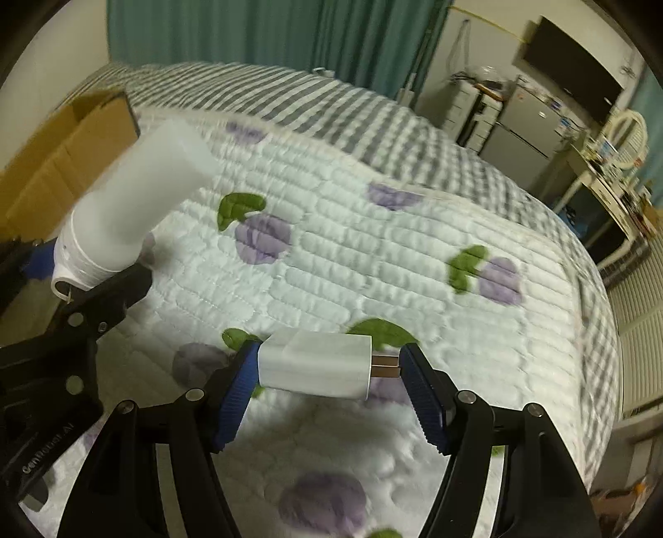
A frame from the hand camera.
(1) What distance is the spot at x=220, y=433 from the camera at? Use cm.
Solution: 6.0 centimetres
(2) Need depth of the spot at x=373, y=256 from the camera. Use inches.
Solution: 7.4 inches
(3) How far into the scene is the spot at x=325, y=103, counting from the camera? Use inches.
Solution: 9.9 inches
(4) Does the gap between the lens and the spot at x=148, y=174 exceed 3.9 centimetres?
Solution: yes
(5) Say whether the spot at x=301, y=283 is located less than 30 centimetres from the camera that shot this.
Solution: yes
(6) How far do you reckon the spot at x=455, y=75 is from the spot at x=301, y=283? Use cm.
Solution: 191.6 centimetres
